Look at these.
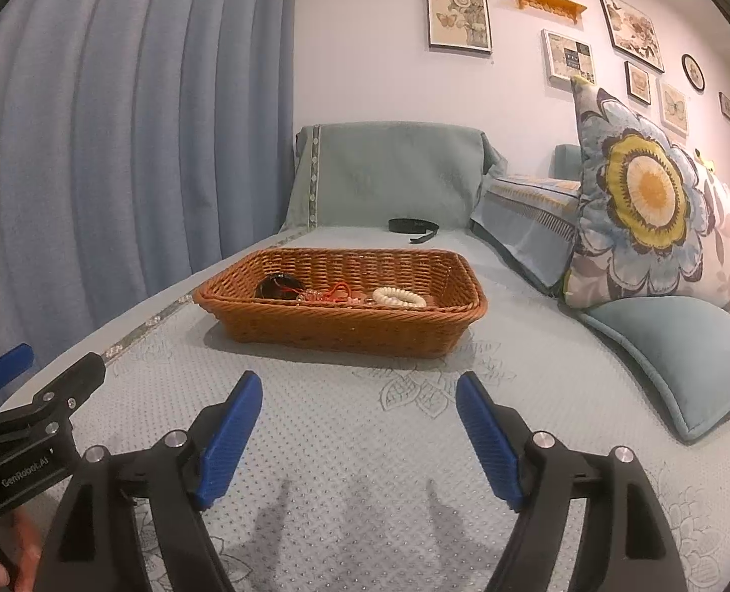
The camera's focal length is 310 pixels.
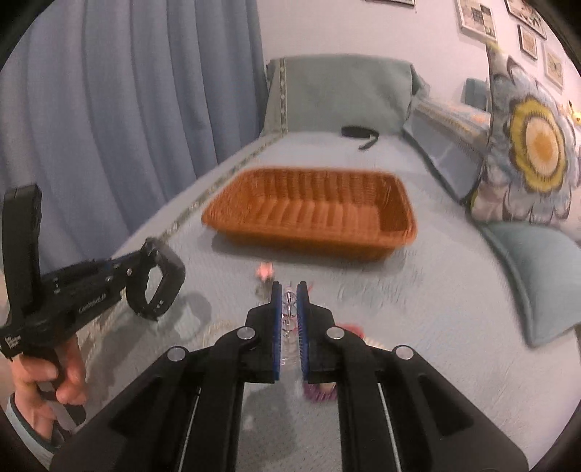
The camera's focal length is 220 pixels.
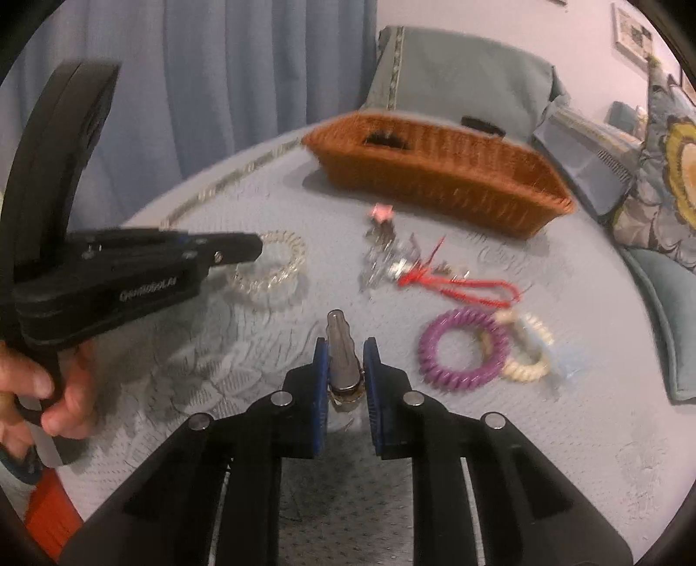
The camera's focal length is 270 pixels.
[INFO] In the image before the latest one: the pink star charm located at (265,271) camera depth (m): 0.28
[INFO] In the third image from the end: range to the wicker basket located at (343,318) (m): 0.25
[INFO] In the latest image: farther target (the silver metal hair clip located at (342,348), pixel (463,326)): pixel (463,326)
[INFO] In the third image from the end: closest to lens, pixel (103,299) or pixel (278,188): pixel (103,299)
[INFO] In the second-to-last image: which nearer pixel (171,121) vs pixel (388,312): pixel (388,312)
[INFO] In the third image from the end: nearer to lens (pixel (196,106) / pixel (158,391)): pixel (158,391)
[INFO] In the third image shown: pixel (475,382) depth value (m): 0.12
